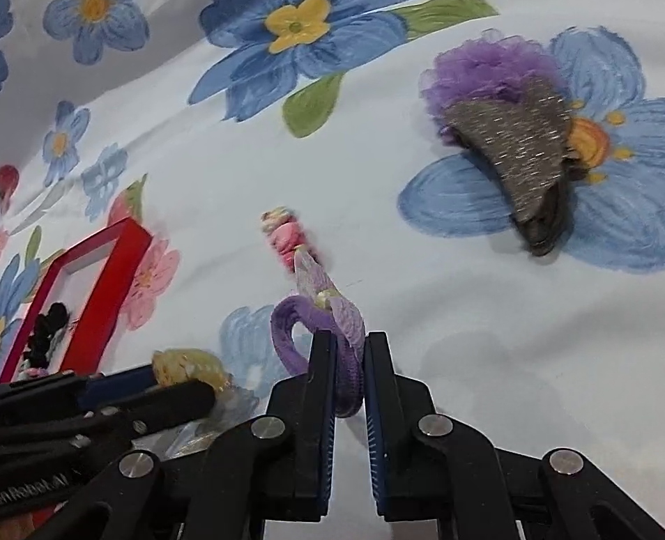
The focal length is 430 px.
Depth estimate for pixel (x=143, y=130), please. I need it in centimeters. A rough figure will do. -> 47 cm from the camera.
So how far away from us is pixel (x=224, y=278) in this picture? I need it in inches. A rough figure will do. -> The camera is 10 in from pixel (x=224, y=278).
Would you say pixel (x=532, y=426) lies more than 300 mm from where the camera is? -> No
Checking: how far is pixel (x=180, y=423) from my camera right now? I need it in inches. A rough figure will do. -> Roughly 7 in.
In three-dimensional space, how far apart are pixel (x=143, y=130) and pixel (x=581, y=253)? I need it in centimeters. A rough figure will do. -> 49 cm
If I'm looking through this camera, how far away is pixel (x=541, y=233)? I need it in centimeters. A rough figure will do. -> 16 cm.
